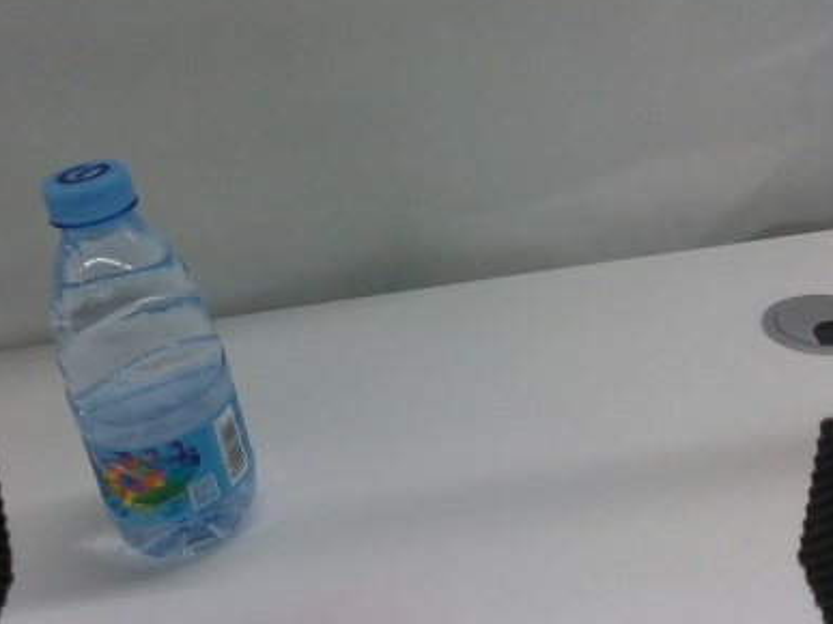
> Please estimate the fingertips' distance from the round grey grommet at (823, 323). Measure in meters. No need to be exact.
0.43 m away.
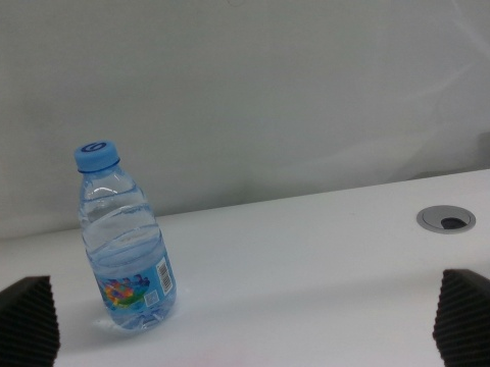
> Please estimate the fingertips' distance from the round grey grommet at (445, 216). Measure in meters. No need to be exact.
0.44 m away.
